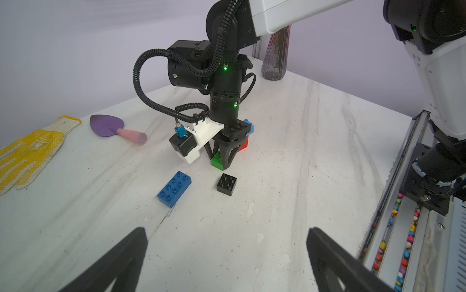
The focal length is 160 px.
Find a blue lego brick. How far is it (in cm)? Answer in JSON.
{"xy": [169, 196], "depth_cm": 31.6}
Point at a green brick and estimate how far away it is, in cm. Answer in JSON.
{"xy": [216, 161], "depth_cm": 37.6}
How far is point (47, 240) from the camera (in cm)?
27.7
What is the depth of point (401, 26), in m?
0.227
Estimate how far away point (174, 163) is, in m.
0.392
